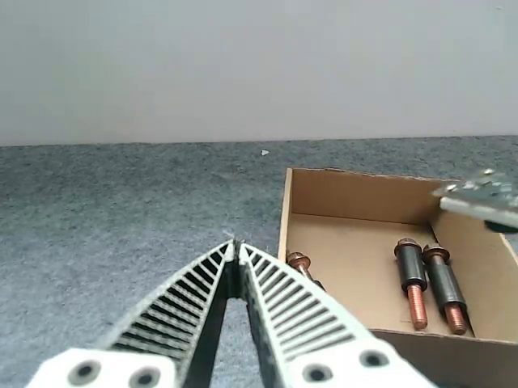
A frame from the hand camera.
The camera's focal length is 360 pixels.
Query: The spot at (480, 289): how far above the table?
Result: Relative to the table, the height of the spot at (480, 289) is 0.025 m.
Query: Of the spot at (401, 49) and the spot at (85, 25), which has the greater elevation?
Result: Of the spot at (401, 49) and the spot at (85, 25), the spot at (85, 25) is higher.
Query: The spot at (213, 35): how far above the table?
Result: Relative to the table, the height of the spot at (213, 35) is 0.127 m.
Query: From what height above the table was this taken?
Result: The lens's height over the table is 0.224 m.
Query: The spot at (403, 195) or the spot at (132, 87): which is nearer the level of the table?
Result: Of the spot at (403, 195) and the spot at (132, 87), the spot at (403, 195) is lower.
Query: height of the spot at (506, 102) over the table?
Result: The spot at (506, 102) is 0.047 m above the table.
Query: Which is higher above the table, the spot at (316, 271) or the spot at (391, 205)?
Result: Of the spot at (316, 271) and the spot at (391, 205), the spot at (391, 205) is higher.
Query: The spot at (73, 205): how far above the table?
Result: The spot at (73, 205) is 0.000 m above the table.
